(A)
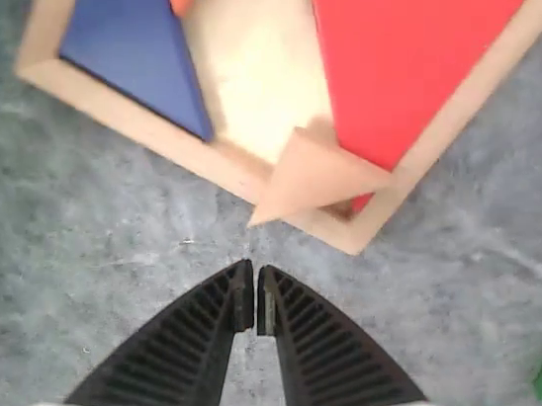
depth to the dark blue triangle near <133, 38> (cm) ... 12.8
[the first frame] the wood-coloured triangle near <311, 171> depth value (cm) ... 13.8
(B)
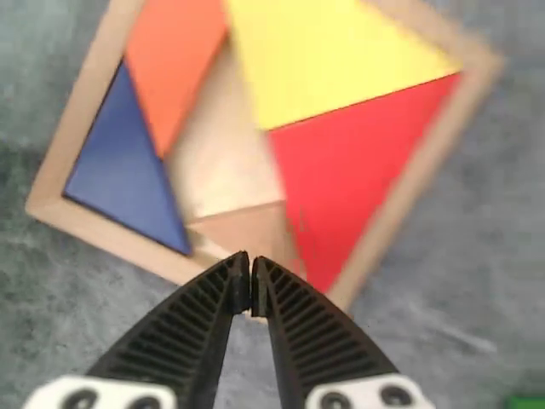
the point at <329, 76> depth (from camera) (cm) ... 13.0
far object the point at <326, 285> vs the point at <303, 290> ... point at <326, 285>
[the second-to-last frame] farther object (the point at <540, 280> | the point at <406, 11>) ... point at <540, 280>
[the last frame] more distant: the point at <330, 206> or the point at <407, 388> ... point at <330, 206>
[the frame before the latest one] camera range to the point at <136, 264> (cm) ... 17.3
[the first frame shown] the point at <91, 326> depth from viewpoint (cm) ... 18.8
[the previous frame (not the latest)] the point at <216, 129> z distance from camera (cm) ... 14.6
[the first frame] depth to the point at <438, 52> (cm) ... 12.4
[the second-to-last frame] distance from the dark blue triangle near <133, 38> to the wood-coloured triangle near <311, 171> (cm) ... 6.4
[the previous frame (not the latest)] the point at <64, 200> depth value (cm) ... 16.3
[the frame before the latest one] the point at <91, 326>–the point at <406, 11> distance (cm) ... 16.6
